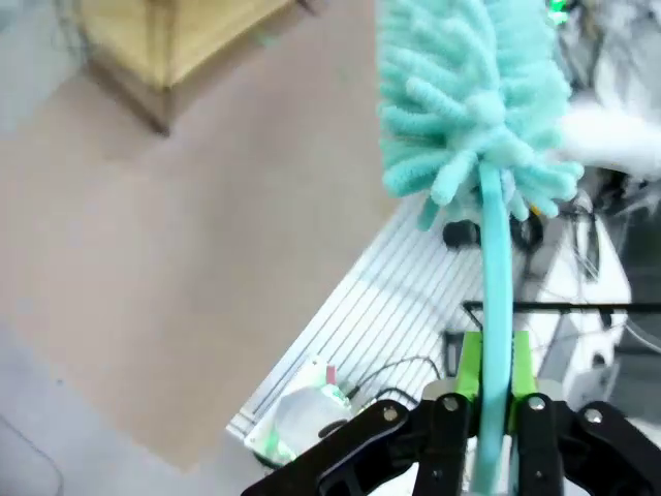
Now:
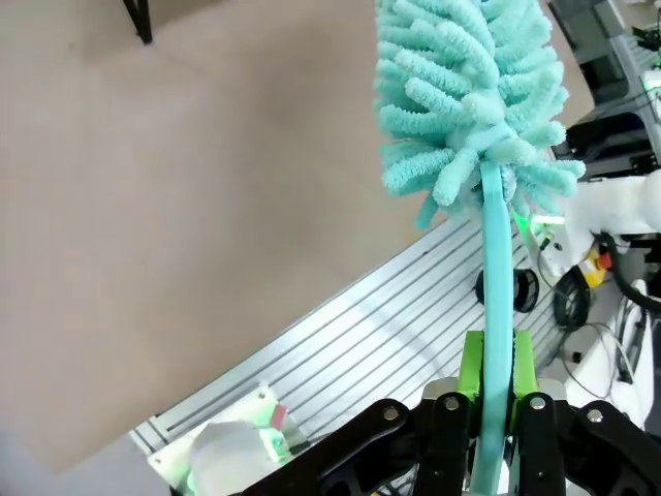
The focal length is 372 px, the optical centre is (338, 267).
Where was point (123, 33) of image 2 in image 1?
[146, 135]
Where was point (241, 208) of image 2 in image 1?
[266, 237]
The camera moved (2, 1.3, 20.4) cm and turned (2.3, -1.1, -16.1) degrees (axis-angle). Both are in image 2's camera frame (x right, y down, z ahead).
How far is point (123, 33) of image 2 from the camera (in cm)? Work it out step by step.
Same point in image 1: (146, 135)
Lens distortion: too large to triangulate
Estimated depth ~ 32.8 cm
